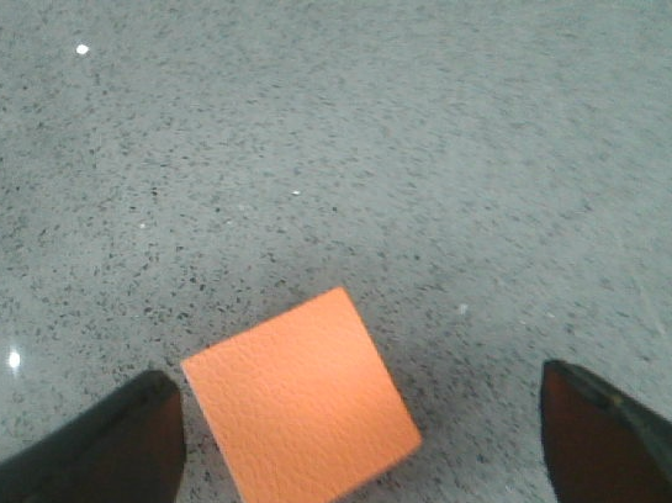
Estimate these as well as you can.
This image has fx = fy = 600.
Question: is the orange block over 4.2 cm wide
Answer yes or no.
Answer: yes

